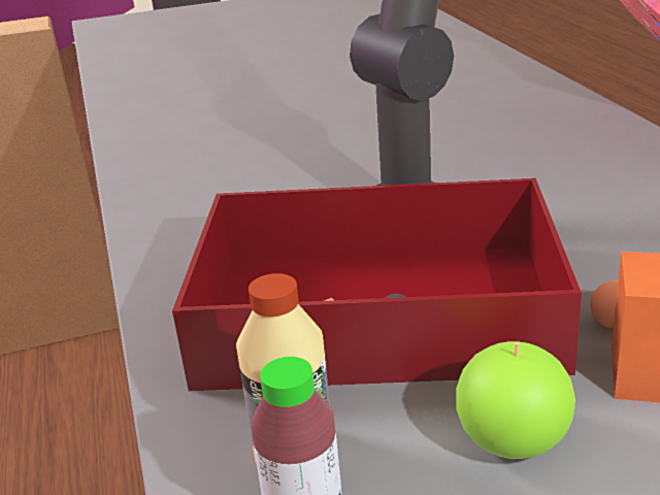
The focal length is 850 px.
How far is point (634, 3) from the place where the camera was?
0.97 metres

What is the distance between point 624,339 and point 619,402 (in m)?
0.05

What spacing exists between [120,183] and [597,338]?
60.5 cm

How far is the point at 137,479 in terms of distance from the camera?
1733 mm

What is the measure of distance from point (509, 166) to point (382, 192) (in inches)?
10.19

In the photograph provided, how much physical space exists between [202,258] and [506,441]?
30.5 cm

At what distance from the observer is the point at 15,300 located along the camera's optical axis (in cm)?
210.2

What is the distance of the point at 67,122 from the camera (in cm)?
194.3

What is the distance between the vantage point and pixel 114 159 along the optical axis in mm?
1097

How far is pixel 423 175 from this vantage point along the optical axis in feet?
2.72

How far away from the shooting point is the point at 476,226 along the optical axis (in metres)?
0.80

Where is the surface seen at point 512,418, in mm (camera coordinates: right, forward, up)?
(115, 530, -108)

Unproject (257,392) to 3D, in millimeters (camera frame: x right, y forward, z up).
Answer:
(-46, 542, -92)

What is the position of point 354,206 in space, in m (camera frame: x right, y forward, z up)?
(0.023, 0.799, 0.038)

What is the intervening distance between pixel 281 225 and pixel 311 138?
0.32m

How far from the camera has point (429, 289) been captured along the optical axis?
76.1 cm

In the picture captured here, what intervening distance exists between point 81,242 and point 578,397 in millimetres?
1665

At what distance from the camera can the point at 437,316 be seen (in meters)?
0.62
